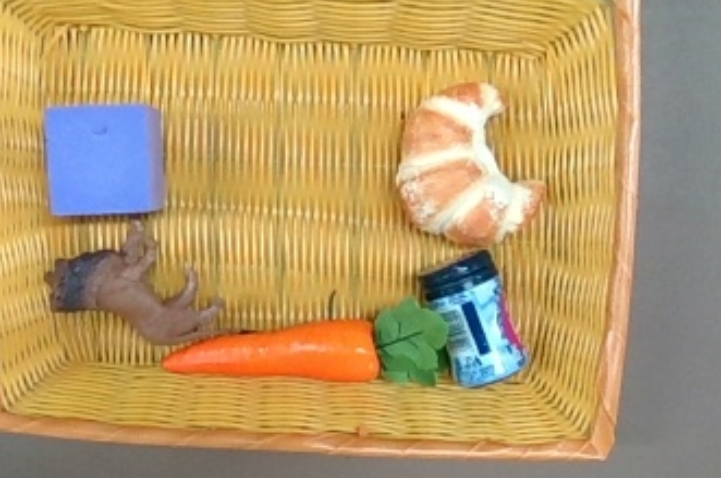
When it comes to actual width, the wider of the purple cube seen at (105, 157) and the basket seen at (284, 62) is the basket.
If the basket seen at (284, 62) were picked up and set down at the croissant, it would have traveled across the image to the right.
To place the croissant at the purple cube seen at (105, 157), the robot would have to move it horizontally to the left in the image.
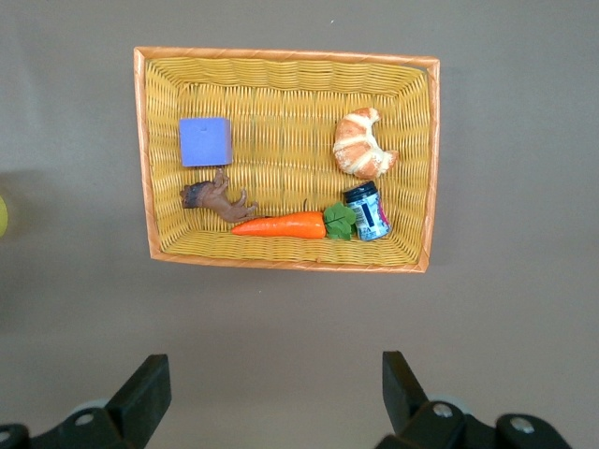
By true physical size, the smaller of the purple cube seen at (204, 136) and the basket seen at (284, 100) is the purple cube.
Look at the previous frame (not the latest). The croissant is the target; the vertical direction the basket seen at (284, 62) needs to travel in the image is down.
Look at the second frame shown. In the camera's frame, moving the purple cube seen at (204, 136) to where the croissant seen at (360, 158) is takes 21.0 cm to the right, 2.6 cm down and 2.0 cm forward.
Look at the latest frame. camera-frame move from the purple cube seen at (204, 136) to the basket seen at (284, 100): 10.3 cm to the right, 6.3 cm up and 4.7 cm forward
